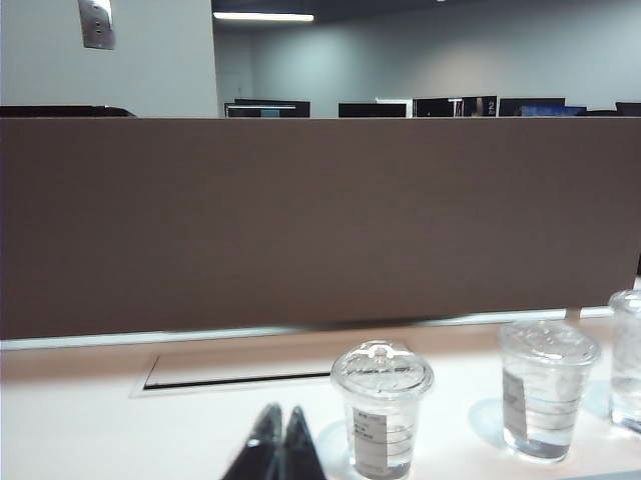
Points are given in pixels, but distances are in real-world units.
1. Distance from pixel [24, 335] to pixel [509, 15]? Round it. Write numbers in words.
Three hundred seventy-five centimetres.
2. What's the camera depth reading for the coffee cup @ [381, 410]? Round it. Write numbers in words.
Forty centimetres.
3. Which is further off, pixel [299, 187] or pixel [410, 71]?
Pixel [410, 71].
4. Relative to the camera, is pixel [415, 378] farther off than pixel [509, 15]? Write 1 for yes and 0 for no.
0
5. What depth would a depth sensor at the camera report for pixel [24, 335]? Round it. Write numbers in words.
Sixty-nine centimetres.
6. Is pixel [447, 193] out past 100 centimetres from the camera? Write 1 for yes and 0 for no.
0
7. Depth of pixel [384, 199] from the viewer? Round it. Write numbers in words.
Sixty-nine centimetres.
